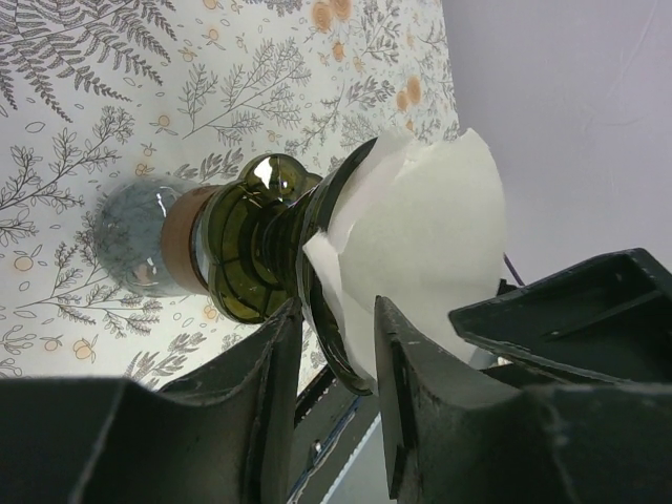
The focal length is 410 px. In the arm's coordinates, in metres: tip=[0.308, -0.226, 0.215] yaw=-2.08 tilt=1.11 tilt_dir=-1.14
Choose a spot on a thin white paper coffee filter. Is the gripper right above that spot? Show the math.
Thin white paper coffee filter: pixel (420, 231)
Spot straight below the gripper: (336, 307)
Error right in the image: about 0.034 m
Error up in the image: about 0.027 m
Image right, in the arm's axes = (cos(yaw), sin(yaw)) = (cos(-2.08), sin(-2.08)) = (-0.487, -0.873)
Image up, in the arm's axes = (-sin(yaw), cos(yaw)) = (0.873, -0.487)
Move = error right * image right + error up * image up = 0.034 * (-0.487, -0.873) + 0.027 * (0.873, -0.487) = (0.007, -0.043) m
Goal = tip + move = (0.308, -0.226) + (0.007, -0.043) = (0.315, -0.269) m
Distance to move = sqrt(0.007^2 + (-0.043)^2) = 0.044 m
Lined up (within 0.02 m)? 0.044 >= 0.02, so no
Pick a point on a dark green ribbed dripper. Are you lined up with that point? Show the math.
Dark green ribbed dripper: pixel (248, 252)
Spot straight below the gripper: (336, 307)
Error right in the image: about 0.016 m, ignoring height (the point only appears left of the landing spot because of the viewpoint)
Error up in the image: about 0.017 m
Image right, in the arm's axes = (cos(yaw), sin(yaw)) = (cos(-2.08), sin(-2.08)) = (-0.487, -0.873)
Image up, in the arm's axes = (-sin(yaw), cos(yaw)) = (0.873, -0.487)
Move = error right * image right + error up * image up = 0.016 * (-0.487, -0.873) + 0.017 * (0.873, -0.487) = (0.007, -0.022) m
Goal = tip + move = (0.308, -0.226) + (0.007, -0.022) = (0.315, -0.248) m
Distance to move = sqrt(0.007^2 + (-0.022)^2) = 0.023 m
Lined up (within 0.02 m)? 0.023 >= 0.02, so no
